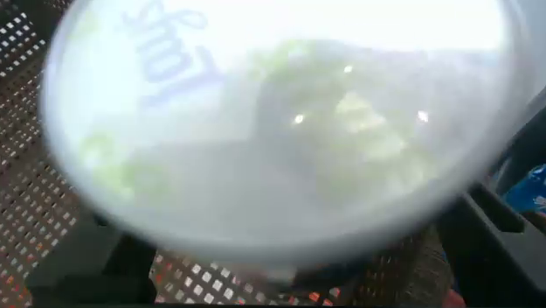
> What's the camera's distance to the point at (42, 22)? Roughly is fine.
34 centimetres
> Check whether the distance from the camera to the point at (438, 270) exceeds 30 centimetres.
No
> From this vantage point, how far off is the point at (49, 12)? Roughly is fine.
33 centimetres
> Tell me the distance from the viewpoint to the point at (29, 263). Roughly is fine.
24 centimetres
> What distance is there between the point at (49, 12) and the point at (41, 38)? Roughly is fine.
4 centimetres
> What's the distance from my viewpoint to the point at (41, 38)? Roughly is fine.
35 centimetres
